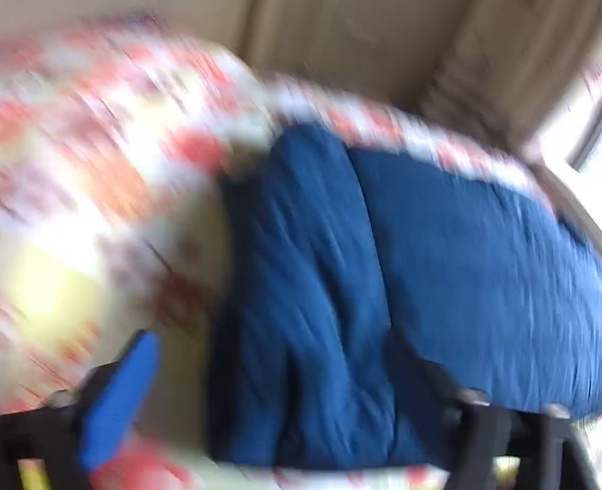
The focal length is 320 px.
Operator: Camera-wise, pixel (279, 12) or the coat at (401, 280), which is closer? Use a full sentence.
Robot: Between the coat at (401, 280) and pixel (279, 12), the nearer to the camera turns out to be the coat at (401, 280).
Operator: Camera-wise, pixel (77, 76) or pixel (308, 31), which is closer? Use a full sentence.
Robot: Between pixel (308, 31) and pixel (77, 76), the nearer to the camera turns out to be pixel (77, 76).
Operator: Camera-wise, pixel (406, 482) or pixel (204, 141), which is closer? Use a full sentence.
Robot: Between pixel (204, 141) and pixel (406, 482), the nearer to the camera turns out to be pixel (406, 482).
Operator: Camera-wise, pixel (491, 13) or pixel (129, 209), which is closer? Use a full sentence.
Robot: Between pixel (129, 209) and pixel (491, 13), the nearer to the camera turns out to be pixel (129, 209).
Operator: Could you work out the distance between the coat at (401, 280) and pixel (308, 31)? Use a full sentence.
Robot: As the crow flies, the coat at (401, 280) to pixel (308, 31) is 1176 mm.
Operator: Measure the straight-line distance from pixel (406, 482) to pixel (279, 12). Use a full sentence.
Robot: Taking depth into account, pixel (406, 482) and pixel (279, 12) are 1282 mm apart.
